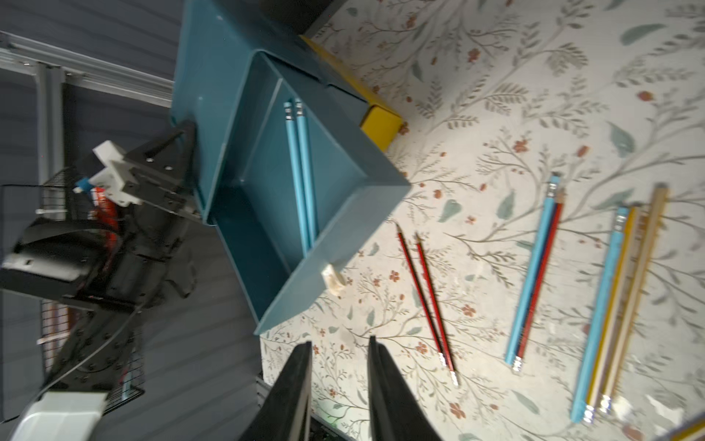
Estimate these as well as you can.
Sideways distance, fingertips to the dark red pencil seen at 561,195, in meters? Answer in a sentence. Compared with the fingertips, the dark red pencil seen at 561,195 sits off to the side by 0.207m right.
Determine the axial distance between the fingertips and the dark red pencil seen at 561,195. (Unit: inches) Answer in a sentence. The fingertips would draw even with the dark red pencil seen at 561,195 after a forward move of 6.2in.
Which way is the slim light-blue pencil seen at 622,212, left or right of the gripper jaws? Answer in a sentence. Aligning the TCP with the slim light-blue pencil seen at 622,212 requires a shift to the right.
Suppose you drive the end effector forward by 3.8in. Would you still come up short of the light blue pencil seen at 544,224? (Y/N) Y
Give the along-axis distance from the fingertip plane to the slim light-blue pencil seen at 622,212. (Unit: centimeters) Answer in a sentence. Looking down the gripper's axis, the fingertips are behind the slim light-blue pencil seen at 622,212 by 12.5cm.
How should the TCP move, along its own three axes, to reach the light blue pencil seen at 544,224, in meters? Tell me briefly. It's 0.197m right, 0.026m down and 0.151m forward in the gripper's frame.
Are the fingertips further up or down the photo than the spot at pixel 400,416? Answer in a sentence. In the photo, the fingertips appear further up.
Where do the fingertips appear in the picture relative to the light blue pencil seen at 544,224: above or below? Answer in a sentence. The fingertips appear below the light blue pencil seen at 544,224 in the picture.
